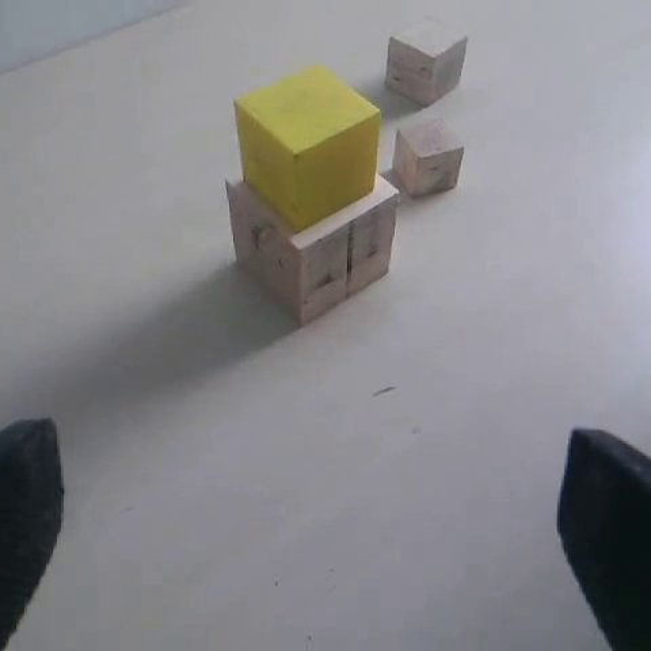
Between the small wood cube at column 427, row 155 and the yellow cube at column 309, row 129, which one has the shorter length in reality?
the small wood cube
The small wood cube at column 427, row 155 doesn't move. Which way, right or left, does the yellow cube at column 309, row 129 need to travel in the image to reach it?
right
